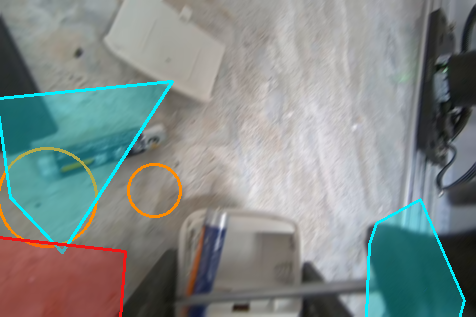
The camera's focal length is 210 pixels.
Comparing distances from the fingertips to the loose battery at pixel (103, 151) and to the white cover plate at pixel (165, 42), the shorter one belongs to the loose battery.
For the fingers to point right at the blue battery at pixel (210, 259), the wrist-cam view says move up.
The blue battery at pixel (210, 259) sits 75 mm from the camera.
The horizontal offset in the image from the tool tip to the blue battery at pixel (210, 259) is 7 mm left.
